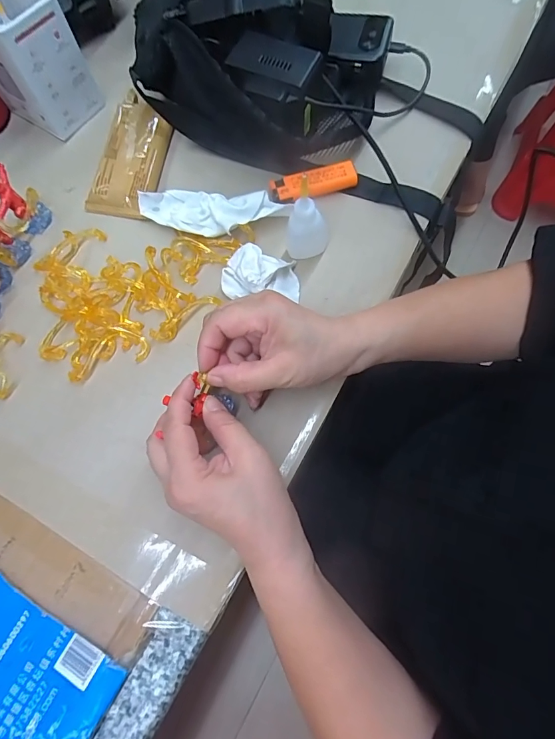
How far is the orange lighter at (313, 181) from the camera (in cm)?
36.3
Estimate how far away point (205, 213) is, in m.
0.34
